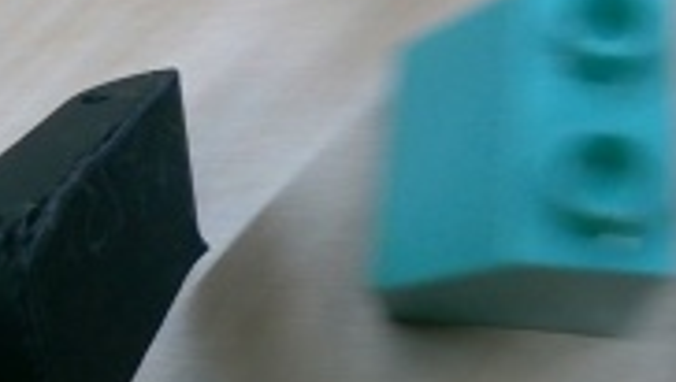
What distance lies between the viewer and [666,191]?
76mm

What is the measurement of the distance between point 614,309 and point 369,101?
0.05 metres

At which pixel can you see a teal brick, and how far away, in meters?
[540, 150], 0.081 meters

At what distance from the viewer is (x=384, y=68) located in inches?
4.56

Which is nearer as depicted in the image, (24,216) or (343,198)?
(24,216)

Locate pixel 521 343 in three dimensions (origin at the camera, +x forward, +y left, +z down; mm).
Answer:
(99, -23, 19)

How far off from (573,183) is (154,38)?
0.07 m

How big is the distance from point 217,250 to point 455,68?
40 mm

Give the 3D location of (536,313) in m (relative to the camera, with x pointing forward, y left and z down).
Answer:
(0.093, -0.023, 0.014)

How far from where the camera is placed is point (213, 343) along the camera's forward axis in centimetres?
10.6

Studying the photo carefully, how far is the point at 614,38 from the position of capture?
0.271 feet

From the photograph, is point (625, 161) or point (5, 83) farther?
point (5, 83)

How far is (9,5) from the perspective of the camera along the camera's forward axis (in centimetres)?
13.1

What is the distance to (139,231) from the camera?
0.277 ft

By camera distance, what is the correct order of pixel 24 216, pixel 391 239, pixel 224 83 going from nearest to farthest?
pixel 24 216 → pixel 391 239 → pixel 224 83

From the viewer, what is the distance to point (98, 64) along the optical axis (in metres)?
0.12

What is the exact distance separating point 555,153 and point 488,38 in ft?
0.06

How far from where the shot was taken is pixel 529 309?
9.1 cm
